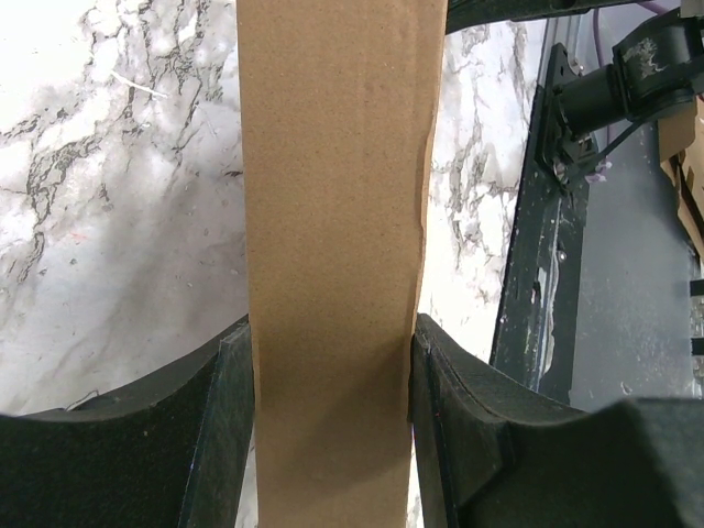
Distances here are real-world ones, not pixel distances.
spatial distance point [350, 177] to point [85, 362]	0.139 m
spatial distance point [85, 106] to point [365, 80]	0.149 m
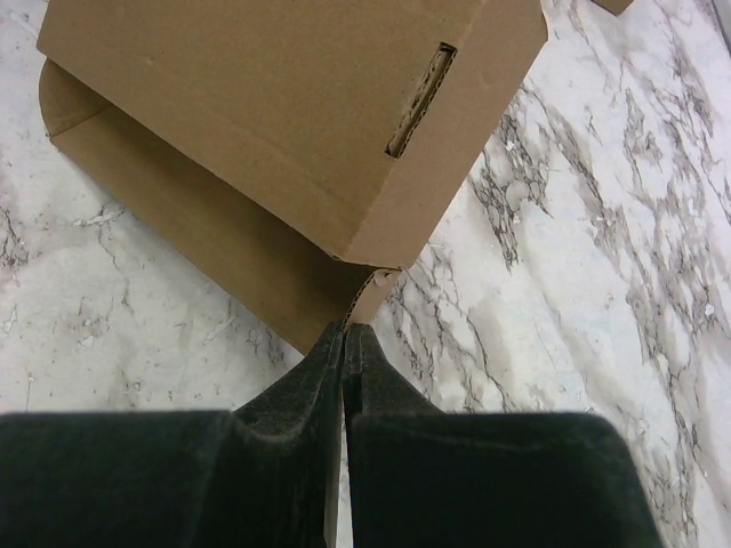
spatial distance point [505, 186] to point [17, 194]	0.273 m
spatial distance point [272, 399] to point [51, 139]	0.204 m
